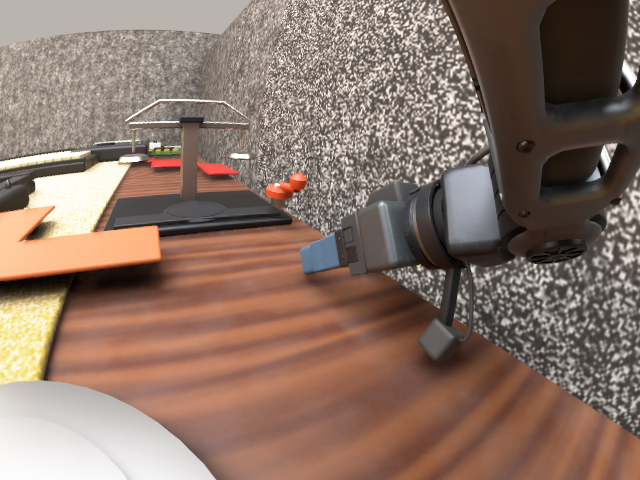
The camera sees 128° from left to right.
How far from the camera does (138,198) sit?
48.0 centimetres

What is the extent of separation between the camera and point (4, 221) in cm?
23.6

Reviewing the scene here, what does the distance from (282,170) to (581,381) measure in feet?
2.963

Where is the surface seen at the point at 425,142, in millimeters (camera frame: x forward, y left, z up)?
(434, -175, 162)

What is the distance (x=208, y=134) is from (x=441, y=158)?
6.172 feet

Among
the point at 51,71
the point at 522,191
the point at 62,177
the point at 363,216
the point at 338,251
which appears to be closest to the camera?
the point at 522,191

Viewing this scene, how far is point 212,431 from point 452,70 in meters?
0.516

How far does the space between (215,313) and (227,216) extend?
0.214 meters

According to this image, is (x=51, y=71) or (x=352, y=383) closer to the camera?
(x=352, y=383)

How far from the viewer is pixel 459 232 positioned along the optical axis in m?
0.165

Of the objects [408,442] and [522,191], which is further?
[408,442]

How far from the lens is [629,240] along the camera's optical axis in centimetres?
18.6

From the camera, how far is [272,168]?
0.951m

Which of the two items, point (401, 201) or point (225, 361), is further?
point (401, 201)

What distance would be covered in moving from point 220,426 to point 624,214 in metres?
0.428

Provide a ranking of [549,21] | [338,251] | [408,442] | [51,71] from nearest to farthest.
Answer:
[549,21] → [408,442] → [338,251] → [51,71]

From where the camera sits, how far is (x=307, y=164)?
0.755 m

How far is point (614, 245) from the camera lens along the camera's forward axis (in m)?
0.204

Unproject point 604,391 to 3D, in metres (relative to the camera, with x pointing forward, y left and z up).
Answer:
(0.198, -0.369, -0.196)

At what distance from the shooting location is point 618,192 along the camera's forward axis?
0.066m

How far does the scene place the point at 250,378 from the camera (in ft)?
0.550

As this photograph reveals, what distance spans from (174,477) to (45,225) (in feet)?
1.531

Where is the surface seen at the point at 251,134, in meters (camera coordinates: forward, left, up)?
(1.104, 0.284, 0.437)
